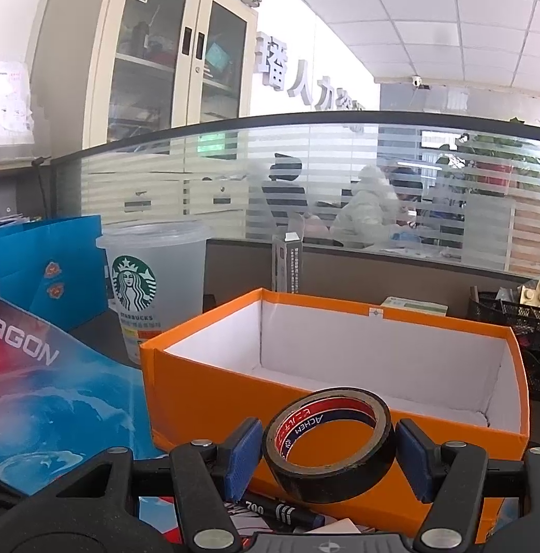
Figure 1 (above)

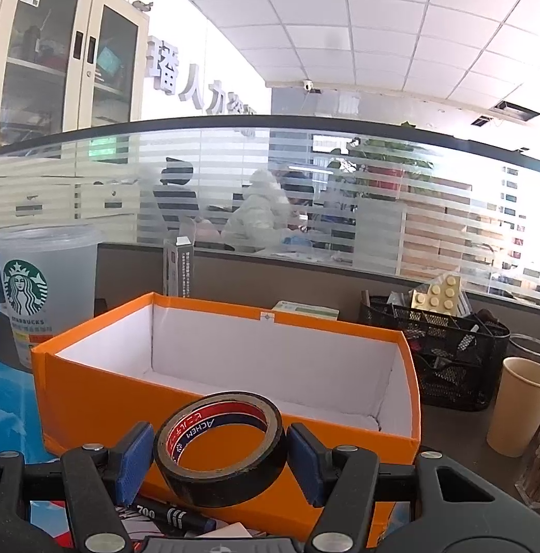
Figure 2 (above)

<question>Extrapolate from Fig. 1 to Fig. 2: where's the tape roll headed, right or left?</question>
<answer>left</answer>
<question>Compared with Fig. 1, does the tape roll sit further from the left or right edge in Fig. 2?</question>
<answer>right</answer>
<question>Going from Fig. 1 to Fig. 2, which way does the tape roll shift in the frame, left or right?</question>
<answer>left</answer>
